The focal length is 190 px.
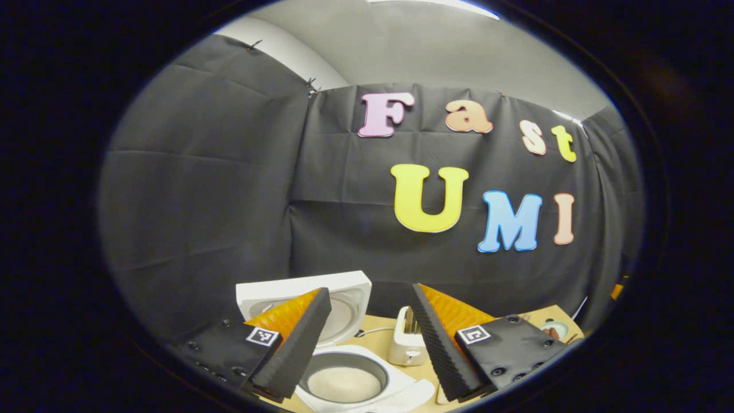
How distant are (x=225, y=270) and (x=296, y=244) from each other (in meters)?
0.42

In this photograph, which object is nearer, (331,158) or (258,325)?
(258,325)

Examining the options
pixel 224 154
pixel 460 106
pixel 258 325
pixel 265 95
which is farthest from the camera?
pixel 460 106

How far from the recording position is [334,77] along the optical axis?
6.222ft

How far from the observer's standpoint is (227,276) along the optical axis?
21.69 inches

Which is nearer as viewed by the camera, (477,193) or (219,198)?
(219,198)

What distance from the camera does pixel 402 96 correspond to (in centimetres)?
83.2

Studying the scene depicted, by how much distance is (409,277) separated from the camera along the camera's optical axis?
31.62 inches

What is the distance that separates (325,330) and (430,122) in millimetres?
1037

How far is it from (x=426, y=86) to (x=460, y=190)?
2.420ft

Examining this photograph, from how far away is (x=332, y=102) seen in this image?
36.22 inches

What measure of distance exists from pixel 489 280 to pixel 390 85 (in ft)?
4.43

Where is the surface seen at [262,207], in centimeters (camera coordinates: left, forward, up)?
(49.2, 74.5, 1.1)

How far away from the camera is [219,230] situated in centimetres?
55.0

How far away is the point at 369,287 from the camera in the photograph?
0.34 metres

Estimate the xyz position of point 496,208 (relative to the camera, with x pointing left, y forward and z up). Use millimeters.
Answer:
(-599, 704, 5)

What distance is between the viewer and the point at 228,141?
54.9cm

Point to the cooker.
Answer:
(355, 381)
